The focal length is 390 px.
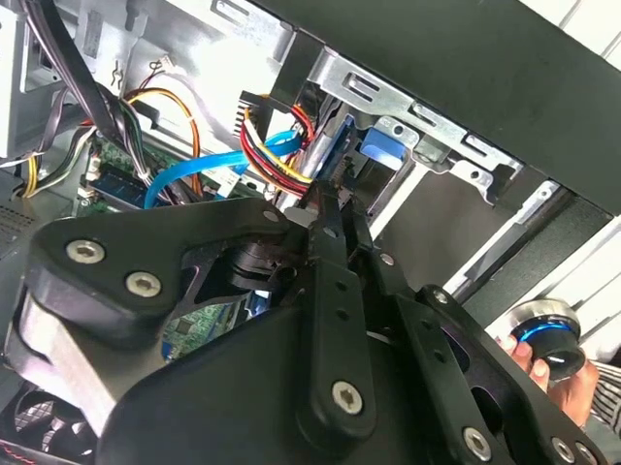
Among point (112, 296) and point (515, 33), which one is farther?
point (515, 33)

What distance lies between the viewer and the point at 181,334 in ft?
1.394

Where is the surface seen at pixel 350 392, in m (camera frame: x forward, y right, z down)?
(0.064, 0.007, 0.027)

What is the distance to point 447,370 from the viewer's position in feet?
0.262

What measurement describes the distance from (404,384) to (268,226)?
0.178ft

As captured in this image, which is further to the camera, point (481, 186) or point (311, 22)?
point (481, 186)

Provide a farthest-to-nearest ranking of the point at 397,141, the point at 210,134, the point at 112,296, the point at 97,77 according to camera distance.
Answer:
the point at 210,134
the point at 97,77
the point at 397,141
the point at 112,296

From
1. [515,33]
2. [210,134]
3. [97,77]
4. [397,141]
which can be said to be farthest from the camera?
[210,134]

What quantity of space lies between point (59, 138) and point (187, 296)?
302 mm

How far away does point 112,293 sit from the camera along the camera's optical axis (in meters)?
0.065

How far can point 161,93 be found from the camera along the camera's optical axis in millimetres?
277

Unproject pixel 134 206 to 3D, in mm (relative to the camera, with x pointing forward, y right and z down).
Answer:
(304, -138, -19)

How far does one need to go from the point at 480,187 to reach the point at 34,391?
0.397 m

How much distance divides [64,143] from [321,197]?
283 mm

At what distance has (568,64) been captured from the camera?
11.4cm

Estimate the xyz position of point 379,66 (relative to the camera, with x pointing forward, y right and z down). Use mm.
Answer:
(118, 22, -51)

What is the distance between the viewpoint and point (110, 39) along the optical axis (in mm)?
226

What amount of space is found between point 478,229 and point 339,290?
0.105 m

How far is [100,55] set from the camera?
0.762ft

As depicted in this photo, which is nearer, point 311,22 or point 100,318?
point 100,318

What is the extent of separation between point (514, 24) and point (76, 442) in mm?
413

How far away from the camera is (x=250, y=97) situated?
15.9 cm

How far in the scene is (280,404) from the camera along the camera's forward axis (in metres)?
0.064
